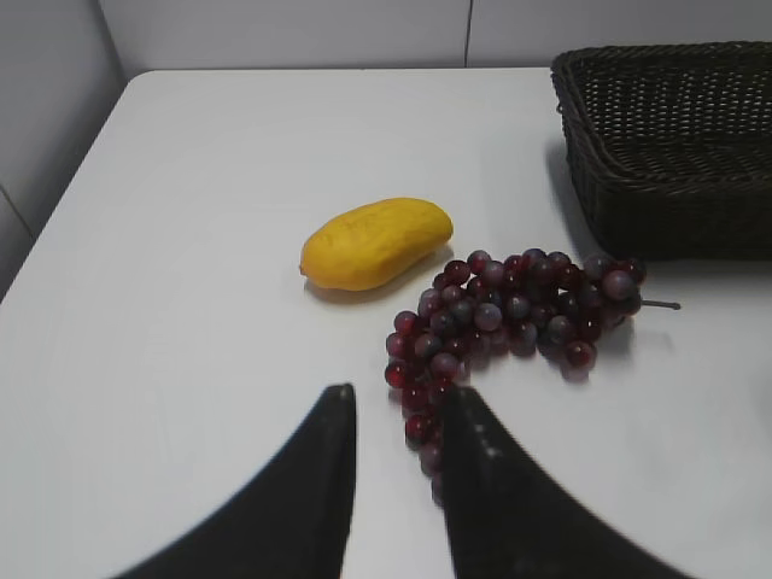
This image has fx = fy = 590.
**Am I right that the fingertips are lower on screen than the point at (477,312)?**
Yes.

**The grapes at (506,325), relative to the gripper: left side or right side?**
Right.

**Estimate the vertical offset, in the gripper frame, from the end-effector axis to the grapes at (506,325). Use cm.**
Go 10.2 cm down.

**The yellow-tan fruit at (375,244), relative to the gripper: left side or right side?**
Left.

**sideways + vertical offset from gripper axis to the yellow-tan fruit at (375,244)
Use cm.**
Move 1.2 cm left and 5.8 cm down.

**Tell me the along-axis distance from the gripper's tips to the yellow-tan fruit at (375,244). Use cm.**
29.9 cm more.

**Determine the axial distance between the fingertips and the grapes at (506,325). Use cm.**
It's 26.1 cm.

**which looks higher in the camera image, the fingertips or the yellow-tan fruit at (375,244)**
In the camera image, the yellow-tan fruit at (375,244) appears higher than the fingertips.

